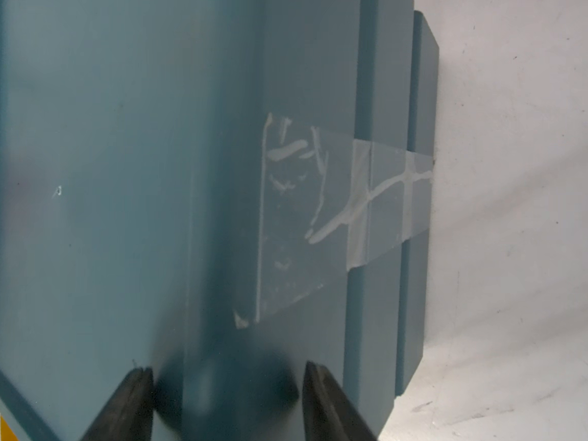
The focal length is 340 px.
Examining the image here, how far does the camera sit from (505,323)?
0.253 meters

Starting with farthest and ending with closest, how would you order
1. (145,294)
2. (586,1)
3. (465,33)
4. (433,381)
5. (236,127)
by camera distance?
(433,381) > (465,33) > (586,1) > (145,294) > (236,127)

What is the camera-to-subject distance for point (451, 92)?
25.7cm

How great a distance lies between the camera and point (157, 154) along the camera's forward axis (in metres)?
0.094

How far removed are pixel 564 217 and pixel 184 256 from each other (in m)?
0.235

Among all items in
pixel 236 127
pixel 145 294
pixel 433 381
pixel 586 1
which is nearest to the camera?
pixel 236 127

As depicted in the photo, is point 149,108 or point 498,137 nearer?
point 149,108

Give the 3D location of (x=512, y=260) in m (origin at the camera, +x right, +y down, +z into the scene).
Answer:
(0.133, 0.022, 0.249)

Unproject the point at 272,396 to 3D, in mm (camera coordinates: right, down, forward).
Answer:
(-6, 42, 93)

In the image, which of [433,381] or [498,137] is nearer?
[498,137]

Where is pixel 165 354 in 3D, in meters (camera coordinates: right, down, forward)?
(-0.036, 0.035, 0.094)

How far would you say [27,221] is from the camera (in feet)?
0.464

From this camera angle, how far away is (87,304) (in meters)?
0.117

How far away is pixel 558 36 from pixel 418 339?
0.190 metres

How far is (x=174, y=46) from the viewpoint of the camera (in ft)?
0.292

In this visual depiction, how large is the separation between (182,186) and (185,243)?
1.5cm

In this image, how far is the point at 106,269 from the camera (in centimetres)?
11.0

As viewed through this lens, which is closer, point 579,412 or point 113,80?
point 113,80

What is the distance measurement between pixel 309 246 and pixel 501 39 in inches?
8.65

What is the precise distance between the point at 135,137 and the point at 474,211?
0.230 meters

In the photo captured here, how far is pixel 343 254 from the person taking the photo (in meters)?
0.128

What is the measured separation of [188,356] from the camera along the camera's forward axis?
83mm

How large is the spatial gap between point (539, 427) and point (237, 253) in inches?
10.00
